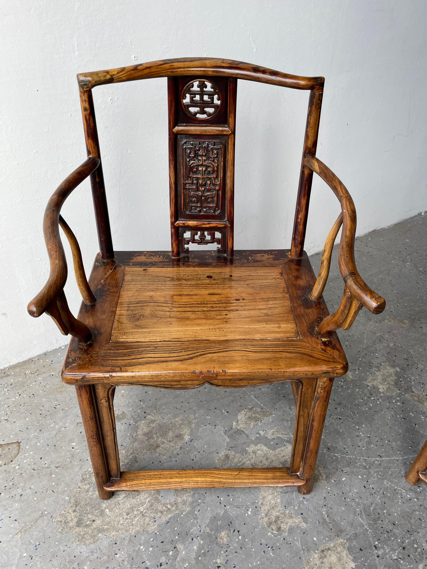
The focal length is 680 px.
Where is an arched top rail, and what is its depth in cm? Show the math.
Position in the image: (196, 69)
Edge pixels: (78, 74), (323, 78)
Apparent size = sqrt((323 - 78)^2 + (78 - 74)^2) = 245 px
Actual size: about 54.3 cm
Distance from the camera = focal length * actual size / apparent size = 680 * 54.3 / 245 = 150.7 cm
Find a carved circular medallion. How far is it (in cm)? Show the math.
Position in the image: (201, 99)
Edge pixels: (194, 81), (208, 118)
Apparent size = sqrt((208 - 194)^2 + (118 - 81)^2) = 40 px
Actual size: about 9.2 cm
Distance from the camera = focal length * actual size / apparent size = 680 * 9.2 / 40 = 156.4 cm
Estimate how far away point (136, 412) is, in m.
1.90
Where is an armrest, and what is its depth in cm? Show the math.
Position in the image: (59, 262)
Edge pixels: (61, 330), (76, 168)
Apparent size = sqrt((76 - 61)^2 + (330 - 168)^2) = 163 px
Actual size: about 32.4 cm
Distance from the camera = focal length * actual size / apparent size = 680 * 32.4 / 163 = 135.2 cm
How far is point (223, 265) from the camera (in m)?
1.71
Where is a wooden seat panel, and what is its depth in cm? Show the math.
Position in the image: (201, 324)
Edge pixels: (83, 321), (336, 335)
Apparent size = sqrt((336 - 83)^2 + (335 - 321)^2) = 253 px
Actual size: about 56.5 cm
Distance from the camera = focal length * actual size / apparent size = 680 * 56.5 / 253 = 151.9 cm
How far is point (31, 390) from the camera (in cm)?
195.8
